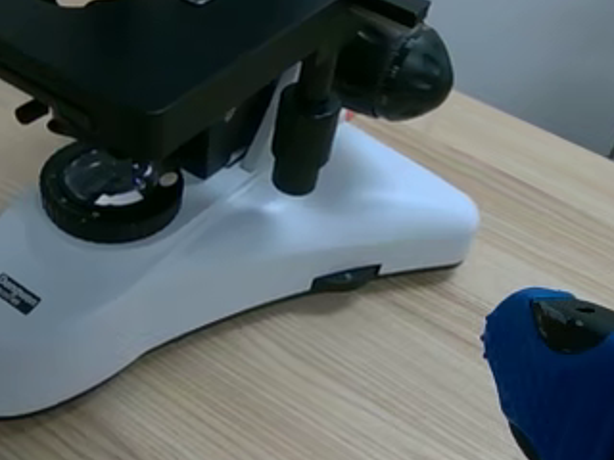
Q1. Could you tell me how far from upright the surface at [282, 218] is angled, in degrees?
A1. 56

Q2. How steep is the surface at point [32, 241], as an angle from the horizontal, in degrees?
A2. 24

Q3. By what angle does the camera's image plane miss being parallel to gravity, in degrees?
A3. 42

